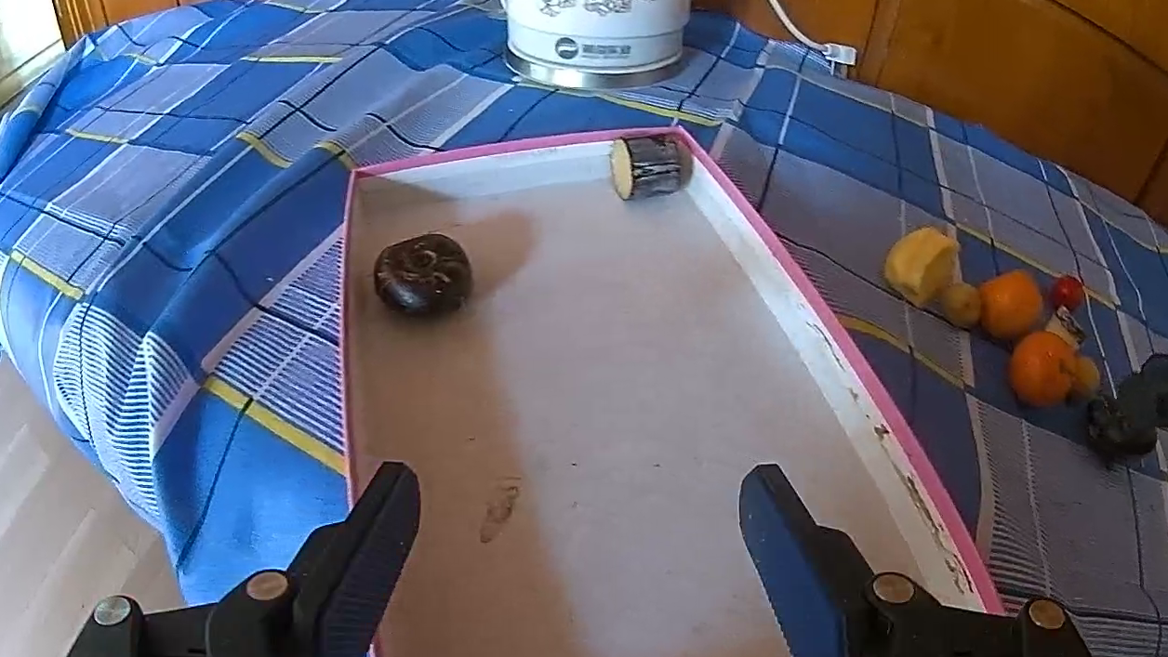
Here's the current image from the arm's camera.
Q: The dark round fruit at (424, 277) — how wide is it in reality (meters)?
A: Just about 0.043 meters.
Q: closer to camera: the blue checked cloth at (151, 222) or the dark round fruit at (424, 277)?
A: Going with the dark round fruit.
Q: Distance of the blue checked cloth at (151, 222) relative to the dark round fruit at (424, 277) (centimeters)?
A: About 20.8 centimeters.
